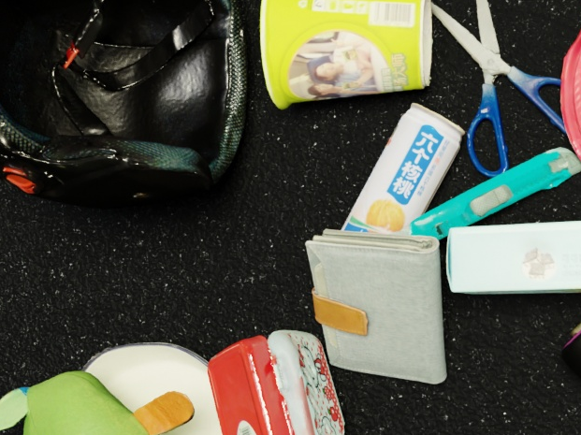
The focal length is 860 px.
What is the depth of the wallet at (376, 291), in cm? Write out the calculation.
Endpoints: (376, 233), (376, 375)
True size: about 11.1 cm
Apparent size = 375 - 233 = 142 px
Depth = focal length * true size / apparent size = 860 * 11.1 / 142 = 67.2 cm
